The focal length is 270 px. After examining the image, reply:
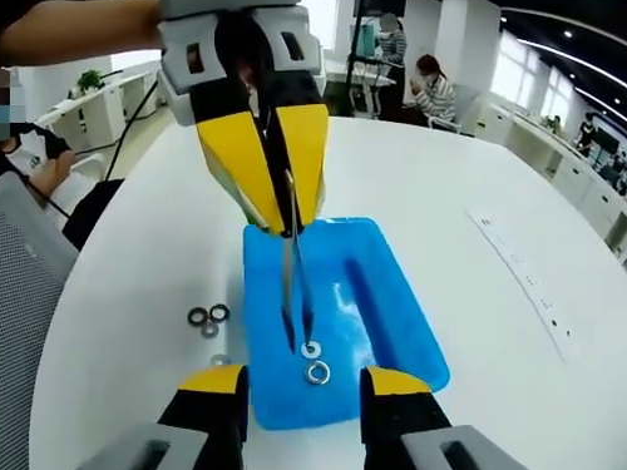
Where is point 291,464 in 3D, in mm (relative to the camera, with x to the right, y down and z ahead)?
(-14, 154, 128)

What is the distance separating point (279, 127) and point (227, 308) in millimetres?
177

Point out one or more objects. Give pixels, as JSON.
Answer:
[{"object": "tweezers", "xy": [289, 266]}]

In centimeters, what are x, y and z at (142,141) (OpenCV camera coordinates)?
(-189.1, -108.1, 237.7)

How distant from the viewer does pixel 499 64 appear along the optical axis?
304.7 centimetres

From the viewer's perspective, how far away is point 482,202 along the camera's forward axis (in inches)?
16.78

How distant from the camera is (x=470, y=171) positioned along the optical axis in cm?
53.5

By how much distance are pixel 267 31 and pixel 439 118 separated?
213.6 cm

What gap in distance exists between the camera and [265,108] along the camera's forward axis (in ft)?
0.340

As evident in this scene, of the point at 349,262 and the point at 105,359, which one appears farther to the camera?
the point at 349,262

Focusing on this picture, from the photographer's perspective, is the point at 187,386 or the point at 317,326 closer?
the point at 187,386

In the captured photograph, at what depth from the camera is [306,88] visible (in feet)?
0.329

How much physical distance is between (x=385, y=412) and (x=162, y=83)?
0.157m

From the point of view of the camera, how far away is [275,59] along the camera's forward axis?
10.1 centimetres

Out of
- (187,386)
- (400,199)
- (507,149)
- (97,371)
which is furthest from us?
(507,149)

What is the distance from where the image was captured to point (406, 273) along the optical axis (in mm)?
275

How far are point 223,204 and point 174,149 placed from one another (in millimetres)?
254

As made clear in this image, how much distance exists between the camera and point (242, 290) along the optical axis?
0.786ft
